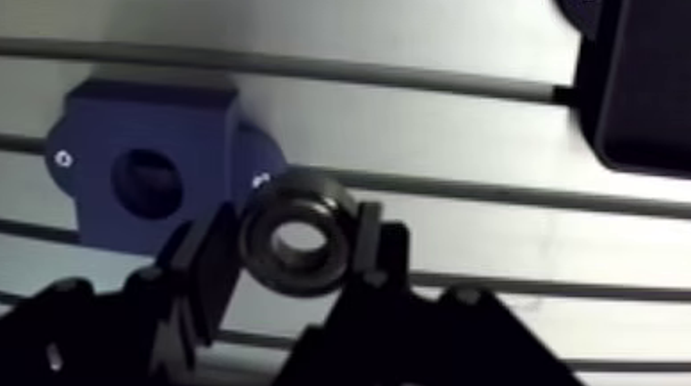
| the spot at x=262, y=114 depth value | 0.297 m |
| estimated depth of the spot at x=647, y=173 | 0.274 m |
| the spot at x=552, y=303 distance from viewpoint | 0.330 m |
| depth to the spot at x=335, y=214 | 0.178 m |
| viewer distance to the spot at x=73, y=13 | 0.283 m |
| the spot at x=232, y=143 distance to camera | 0.286 m |
